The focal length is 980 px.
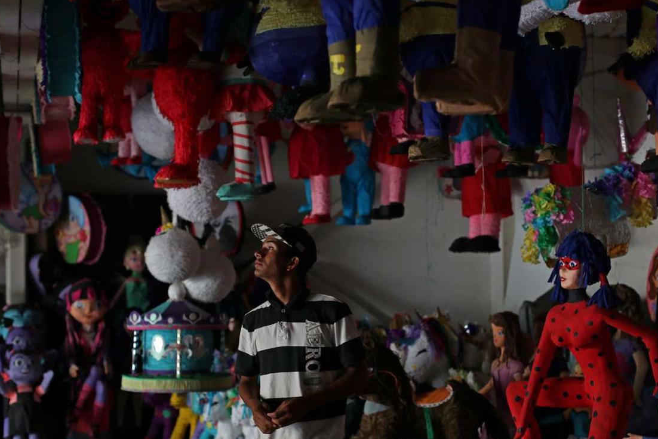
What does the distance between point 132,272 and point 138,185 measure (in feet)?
3.09

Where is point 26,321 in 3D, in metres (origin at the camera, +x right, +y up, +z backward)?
(-2.43, -0.81, -7.89)

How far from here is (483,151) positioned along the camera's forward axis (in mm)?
6503

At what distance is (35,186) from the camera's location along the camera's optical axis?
7861mm

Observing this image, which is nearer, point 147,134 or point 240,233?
point 147,134

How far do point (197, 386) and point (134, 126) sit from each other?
1548 mm

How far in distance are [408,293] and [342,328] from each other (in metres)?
6.08

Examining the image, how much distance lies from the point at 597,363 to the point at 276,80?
1.68 metres

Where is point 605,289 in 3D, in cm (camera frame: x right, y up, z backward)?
(108, -28, -385)

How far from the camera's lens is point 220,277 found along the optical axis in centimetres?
641

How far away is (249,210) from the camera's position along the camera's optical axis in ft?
29.8

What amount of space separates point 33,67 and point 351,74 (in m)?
3.32

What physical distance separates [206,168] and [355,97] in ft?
11.8

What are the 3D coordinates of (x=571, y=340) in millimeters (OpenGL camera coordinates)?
(952, -476, -3854)

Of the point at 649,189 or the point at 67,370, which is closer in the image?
the point at 649,189

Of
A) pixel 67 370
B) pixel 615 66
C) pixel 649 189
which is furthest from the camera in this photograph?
pixel 67 370

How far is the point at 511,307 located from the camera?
8.24 metres

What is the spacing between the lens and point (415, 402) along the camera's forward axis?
16.4 ft

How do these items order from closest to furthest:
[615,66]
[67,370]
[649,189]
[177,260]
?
[615,66], [649,189], [177,260], [67,370]

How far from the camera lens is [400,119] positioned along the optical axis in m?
5.72

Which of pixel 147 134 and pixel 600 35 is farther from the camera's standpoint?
pixel 600 35

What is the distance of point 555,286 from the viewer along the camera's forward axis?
404cm

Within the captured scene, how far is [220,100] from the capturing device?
5.16 metres
